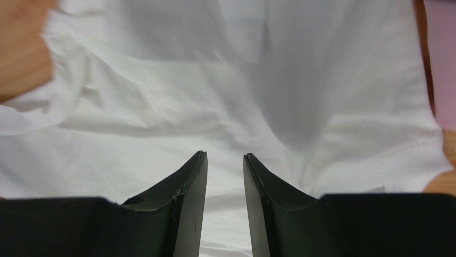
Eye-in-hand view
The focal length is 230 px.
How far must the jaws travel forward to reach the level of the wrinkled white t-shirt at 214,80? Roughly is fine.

4 centimetres.

